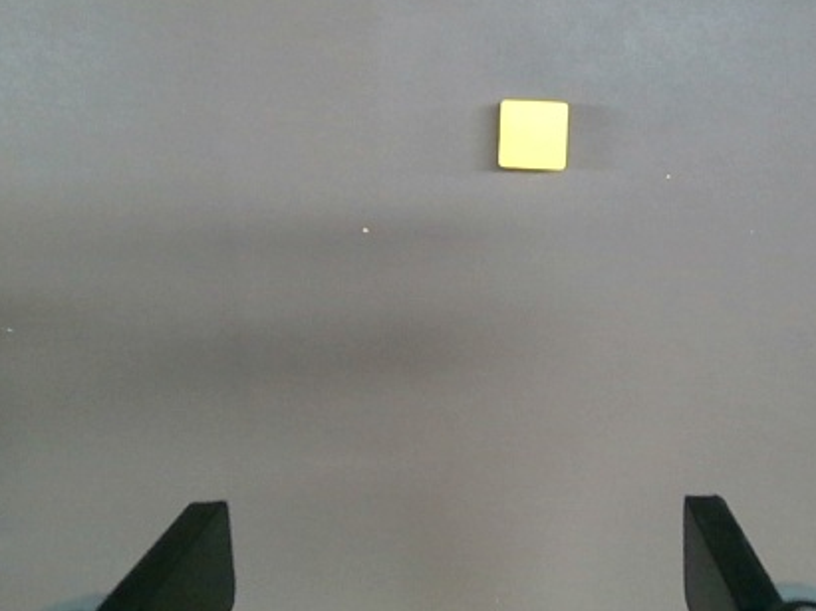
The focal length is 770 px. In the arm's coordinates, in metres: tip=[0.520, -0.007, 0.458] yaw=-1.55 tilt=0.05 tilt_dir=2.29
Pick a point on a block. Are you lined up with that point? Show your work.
Block: pixel (533, 133)
Going straight down, the gripper lands at: (510, 222)
Offset right in the image ≈ 0.018 m
Offset up in the image ≈ 0.072 m
Image right, in the arm's axes = (cos(yaw), sin(yaw)) = (cos(-1.55), sin(-1.55)) = (0.021, -1.000)
Image up, in the arm's axes = (-sin(yaw), cos(yaw)) = (1.000, 0.021)
Move = offset right · image right + offset up · image up = 0.018 · (0.021, -1.000) + 0.072 · (1.000, 0.021) = (0.072, -0.016) m
Target = tip + move = (0.520, -0.007) + (0.072, -0.016) = (0.592, -0.023) m
Distance to move = √(0.072² + (-0.016)²) = 0.074 m
Lined up (within 0.02 m)? 0.074 ≥ 0.02, so no
